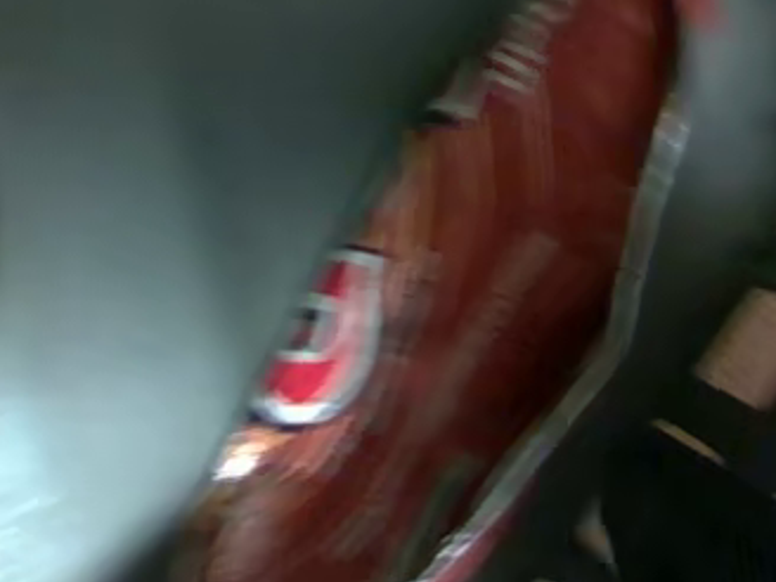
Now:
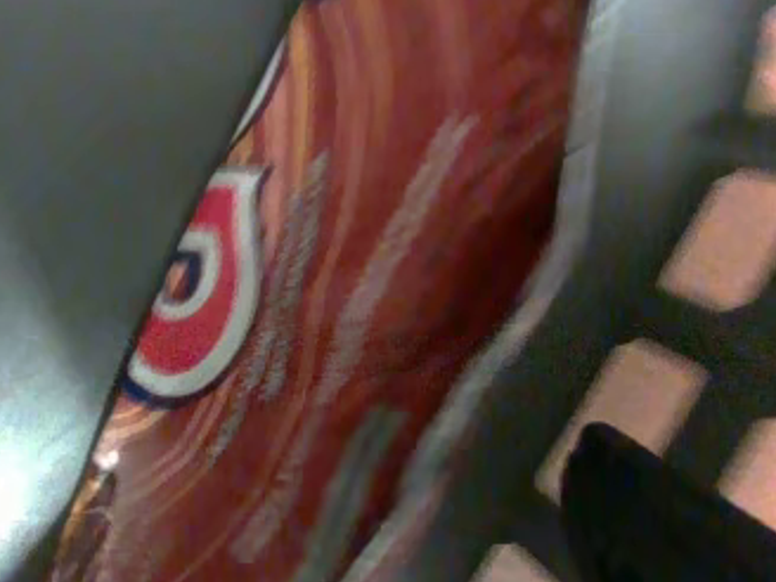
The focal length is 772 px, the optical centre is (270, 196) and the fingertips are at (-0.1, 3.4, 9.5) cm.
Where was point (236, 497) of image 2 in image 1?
[339, 508]
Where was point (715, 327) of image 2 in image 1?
[738, 413]
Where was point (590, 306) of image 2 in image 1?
[634, 386]
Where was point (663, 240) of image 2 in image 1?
[701, 334]
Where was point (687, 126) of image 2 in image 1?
[728, 244]
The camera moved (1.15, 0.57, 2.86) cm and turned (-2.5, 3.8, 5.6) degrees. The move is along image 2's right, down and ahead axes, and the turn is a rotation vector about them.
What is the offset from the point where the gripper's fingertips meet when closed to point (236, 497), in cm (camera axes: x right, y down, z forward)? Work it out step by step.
In image 1: (339, 508)
Lens distortion: small
With the camera's turn undone = (339, 508) rotated by (2.5, -3.8, -5.6) degrees = (315, 463)
Disparity in x = 315 − 236 = 79 px
Pixels from centre = 315 − 270 = 45 px
Depth = (focal length × move right − pixels from centre × move ahead) ÷ disparity = (772 × 1.15 − 45 × 2.86) ÷ 79 = (887.8 − 128.7) ÷ 79 = 759.1 ÷ 79 = 9.6 cm
Right of the camera = (x − centre x) × depth ÷ focal length = (236 − 270) × 9.6 ÷ 772 = -0.4 cm
Down from the camera = (y − centre y) × depth ÷ focal length = (497 − 196) × 9.6 ÷ 772 = 3.7 cm
Offset = (right, down, depth) − fingertips = (-0.4, 3.7, 9.6) − (-0.1, 3.4, 9.5) = (-0.3, 0.3, 0.1) cm
Would the fingertips close on that exact spot? yes
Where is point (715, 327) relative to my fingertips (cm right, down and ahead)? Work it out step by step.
In image 1: (738, 413)
Lens distortion: small, but the point shifts too little to triangulate reliably
Depth ≈ 10.8 cm
Right of the camera = (x − centre x) × depth ÷ focal length = (715 − 270) × 10.8 ÷ 772 = 6.2 cm
Down from the camera = (y − centre y) × depth ÷ focal length = (327 − 196) × 10.8 ÷ 772 = 1.8 cm
Offset = (right, down, depth) − fingertips = (6.2, 1.8, 10.8) − (-0.1, 3.4, 9.5) = (6.3, -1.6, 1.3) cm
Would the fingertips close on that exact spot? no
